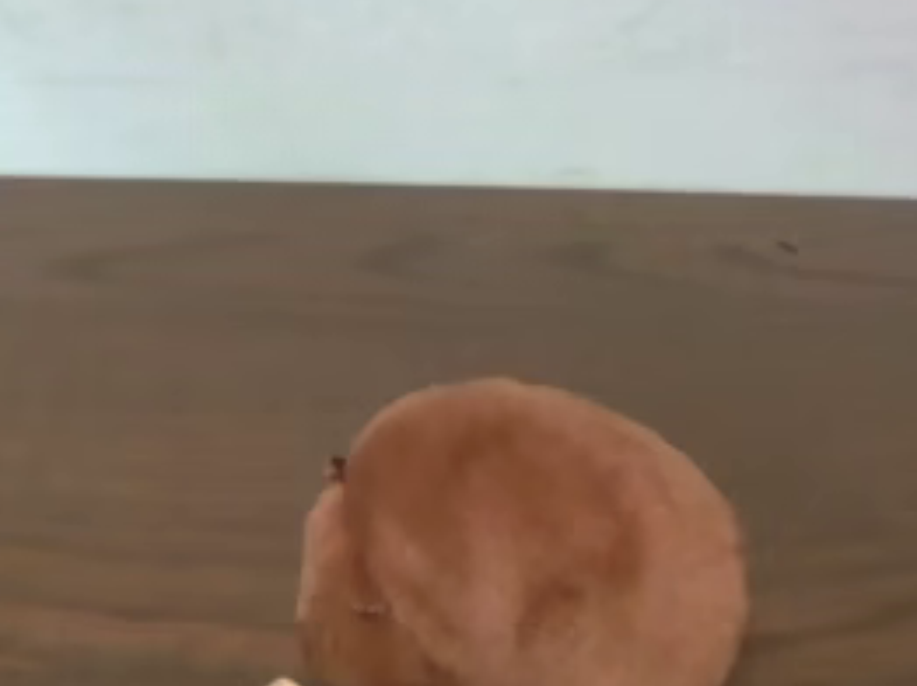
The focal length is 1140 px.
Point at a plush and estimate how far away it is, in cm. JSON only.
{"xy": [526, 572], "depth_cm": 24.5}
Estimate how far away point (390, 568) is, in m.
0.261
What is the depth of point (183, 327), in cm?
46.6
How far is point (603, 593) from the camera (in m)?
0.242
